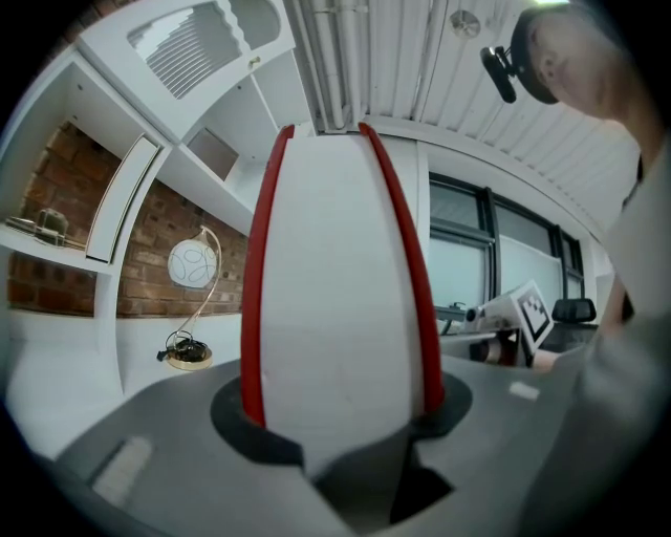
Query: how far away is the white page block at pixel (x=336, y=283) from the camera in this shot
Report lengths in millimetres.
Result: approximately 69 mm
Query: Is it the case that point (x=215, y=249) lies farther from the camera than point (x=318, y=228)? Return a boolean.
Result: true
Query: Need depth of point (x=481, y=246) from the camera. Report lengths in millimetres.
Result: approximately 1377 mm
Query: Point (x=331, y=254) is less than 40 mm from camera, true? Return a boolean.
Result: false
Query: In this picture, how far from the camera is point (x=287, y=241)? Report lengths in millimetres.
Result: approximately 74 mm
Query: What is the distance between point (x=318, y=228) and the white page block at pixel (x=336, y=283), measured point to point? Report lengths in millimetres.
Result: approximately 29 mm
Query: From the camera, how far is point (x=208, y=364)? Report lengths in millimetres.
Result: approximately 353 mm
